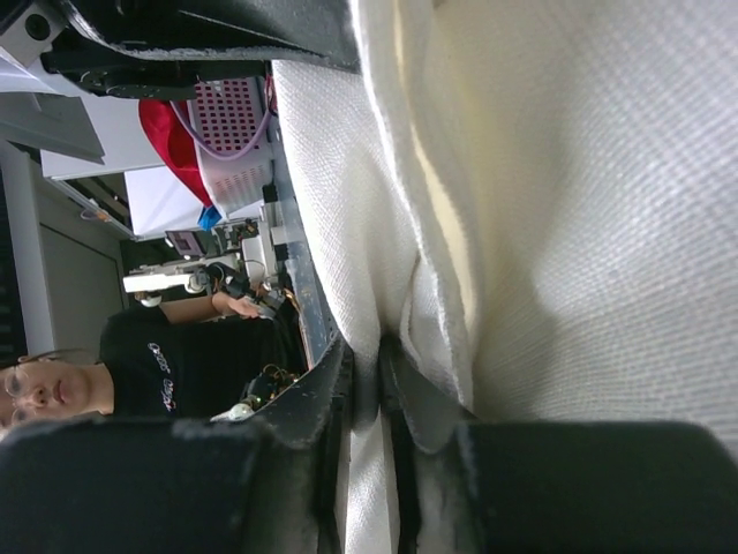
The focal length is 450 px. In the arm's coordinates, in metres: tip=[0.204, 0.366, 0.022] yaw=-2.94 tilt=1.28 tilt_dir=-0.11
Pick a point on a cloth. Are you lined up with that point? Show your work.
Cloth: at (516, 191)
Where the gripper would land if lowered vertically: (419, 330)
Gap right in the picture: about 0.042 m
Gap up in the picture: about 0.066 m
Picture right, in the arm's axes = (cos(yaw), sin(yaw)) = (cos(-2.94), sin(-2.94)) = (-0.980, -0.200)
Picture up, in the arm's axes = (-sin(yaw), cos(yaw)) = (0.200, -0.980)
Move = gap right * picture right + gap up * picture up = 0.042 * (-0.980, -0.200) + 0.066 * (0.200, -0.980) = (-0.028, -0.073) m
New position = tip + move = (0.204, 0.366) + (-0.028, -0.073) = (0.176, 0.293) m
Length of the move = sqrt((-0.028)^2 + (-0.073)^2) = 0.078 m
Lined up (within 0.02 m)? 0.078 >= 0.02, so no
